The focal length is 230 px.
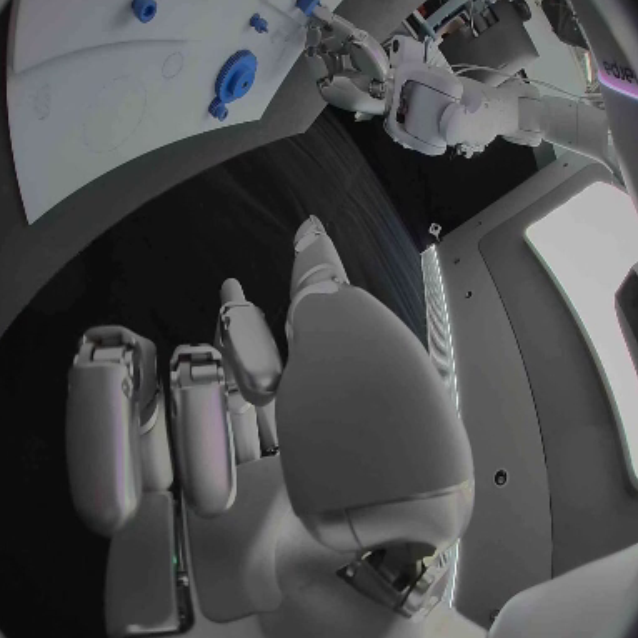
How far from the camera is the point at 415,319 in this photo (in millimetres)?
1724

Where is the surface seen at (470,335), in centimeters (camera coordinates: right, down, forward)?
(115.6, 9.7, 149.1)

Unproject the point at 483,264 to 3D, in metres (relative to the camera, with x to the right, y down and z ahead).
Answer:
(1.523, -0.400, 1.734)

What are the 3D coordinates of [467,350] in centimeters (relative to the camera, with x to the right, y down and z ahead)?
(109.4, 18.1, 144.7)

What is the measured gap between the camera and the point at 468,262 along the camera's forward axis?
190.8 centimetres

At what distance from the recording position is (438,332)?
176.1 centimetres

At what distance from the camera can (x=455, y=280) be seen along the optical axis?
1934 mm

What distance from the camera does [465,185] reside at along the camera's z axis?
2012mm

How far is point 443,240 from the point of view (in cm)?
243.3

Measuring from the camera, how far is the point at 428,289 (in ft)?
7.156

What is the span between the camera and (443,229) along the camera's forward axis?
241.5 cm

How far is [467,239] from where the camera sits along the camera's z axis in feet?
6.896
